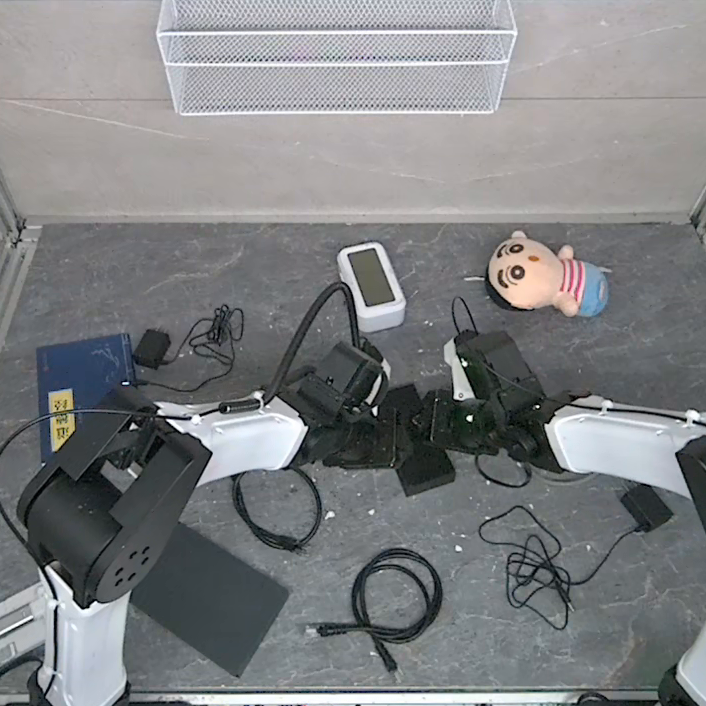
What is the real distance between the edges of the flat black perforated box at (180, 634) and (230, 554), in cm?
9.9
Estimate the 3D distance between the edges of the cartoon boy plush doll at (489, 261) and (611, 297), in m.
0.181
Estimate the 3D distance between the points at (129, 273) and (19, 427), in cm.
29.5
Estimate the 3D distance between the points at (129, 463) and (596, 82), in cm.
87.2
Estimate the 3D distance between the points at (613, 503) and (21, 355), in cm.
84.0
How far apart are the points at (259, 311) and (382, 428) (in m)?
0.332
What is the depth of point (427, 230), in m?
1.223
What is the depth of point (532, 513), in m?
0.913
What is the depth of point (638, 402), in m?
1.017
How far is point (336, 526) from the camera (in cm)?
90.0
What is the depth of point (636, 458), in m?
0.599
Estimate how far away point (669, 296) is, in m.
1.145
